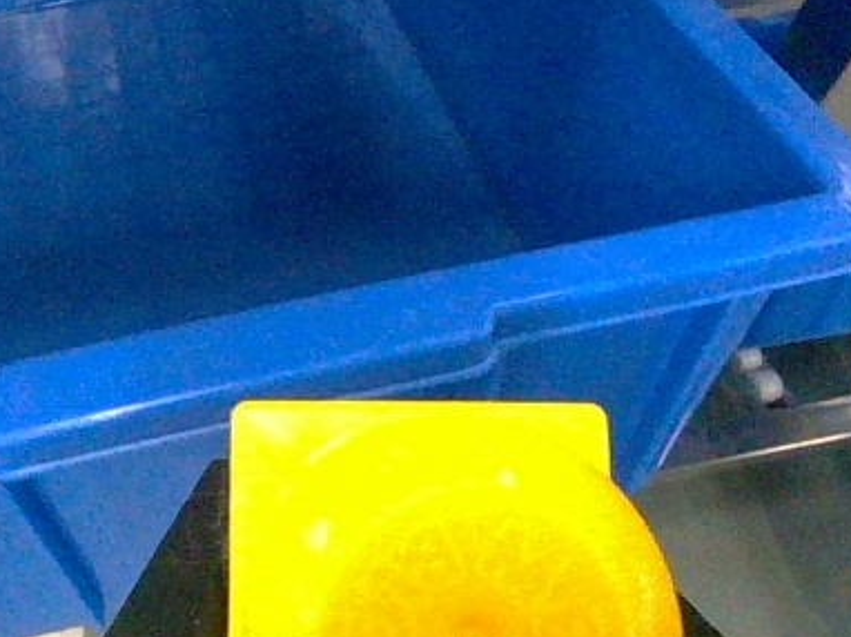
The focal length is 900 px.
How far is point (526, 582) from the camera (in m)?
0.063
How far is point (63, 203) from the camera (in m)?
0.504
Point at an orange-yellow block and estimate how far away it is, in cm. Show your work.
Pixel: (455, 611)
Opposite edges: (230, 606), (676, 606)
Apparent size = 676 − 230 = 446 px
True size ≈ 3.2 cm
Depth = focal length × true size ÷ apparent size = 900 × 3.2 ÷ 446 = 6.5 cm
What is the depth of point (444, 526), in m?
0.064
